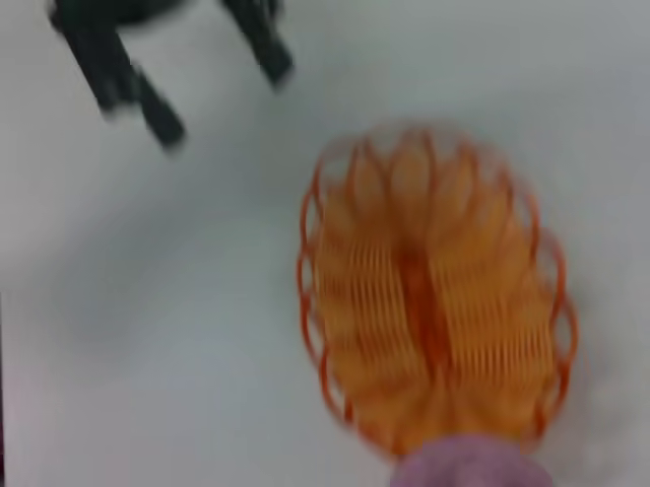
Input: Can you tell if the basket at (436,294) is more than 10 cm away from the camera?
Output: Yes
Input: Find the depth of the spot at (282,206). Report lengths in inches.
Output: The depth is 14.5 in.
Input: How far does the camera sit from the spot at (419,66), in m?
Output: The depth is 0.400 m.
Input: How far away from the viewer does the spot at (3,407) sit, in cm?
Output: Close to 33.3 cm.
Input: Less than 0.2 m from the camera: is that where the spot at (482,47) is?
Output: No
